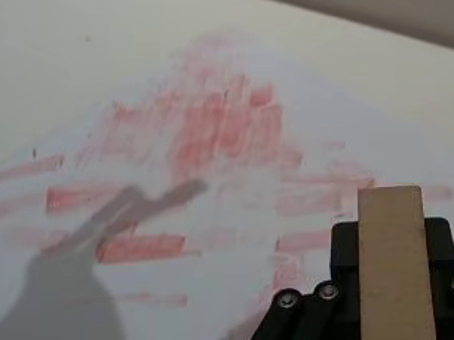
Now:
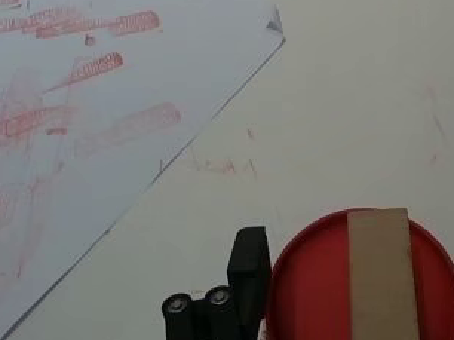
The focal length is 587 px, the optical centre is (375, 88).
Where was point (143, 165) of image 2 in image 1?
out of view
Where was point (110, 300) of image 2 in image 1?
out of view
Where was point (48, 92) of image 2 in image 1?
hidden
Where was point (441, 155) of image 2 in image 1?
out of view
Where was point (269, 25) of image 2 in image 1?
out of view
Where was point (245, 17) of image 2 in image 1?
out of view
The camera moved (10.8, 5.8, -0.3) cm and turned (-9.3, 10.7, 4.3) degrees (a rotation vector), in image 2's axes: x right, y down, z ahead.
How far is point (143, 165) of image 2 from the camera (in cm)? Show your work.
In image 1: out of view, so can't triangulate
Depth ≈ 23.3 cm
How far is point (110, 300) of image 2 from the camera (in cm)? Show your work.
In image 1: out of view, so can't triangulate
Depth ≈ 20.2 cm
